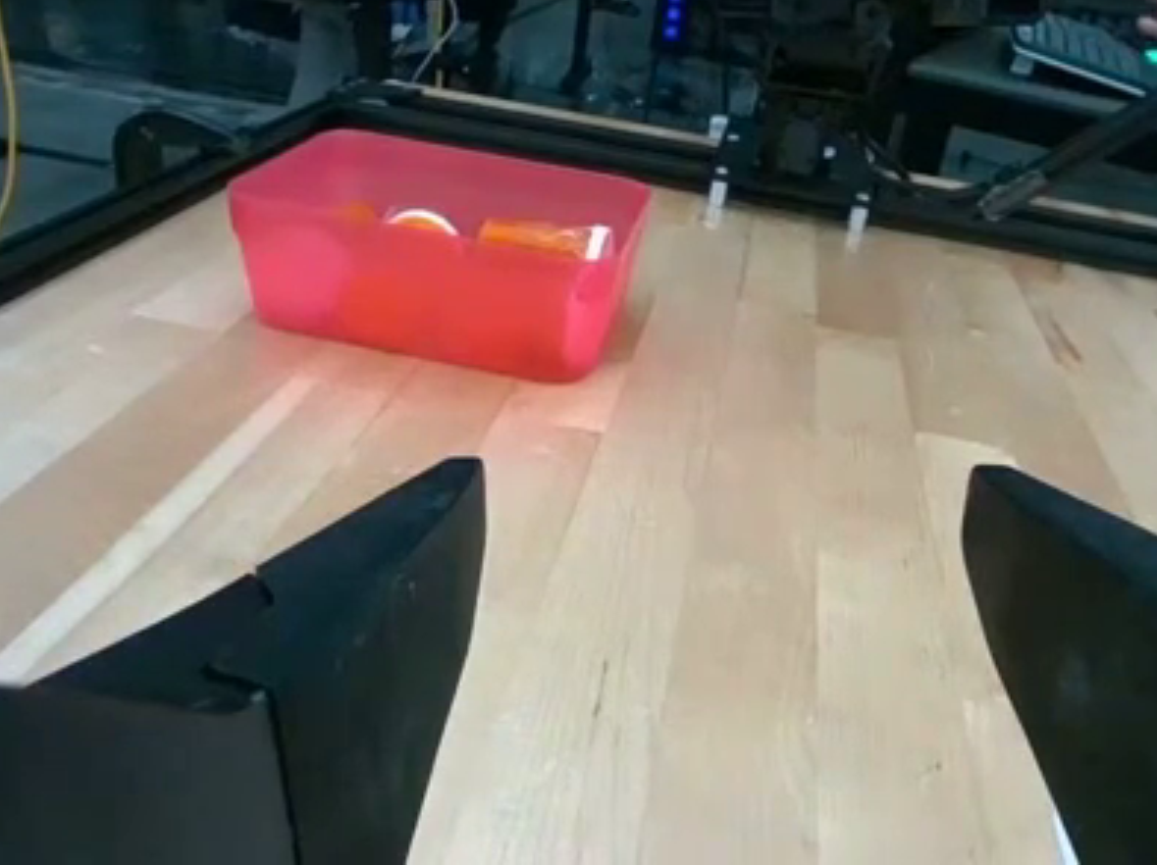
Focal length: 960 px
Would you mind estimating how wide the red bin is? I need it in cm. Just the number. -> 17.8
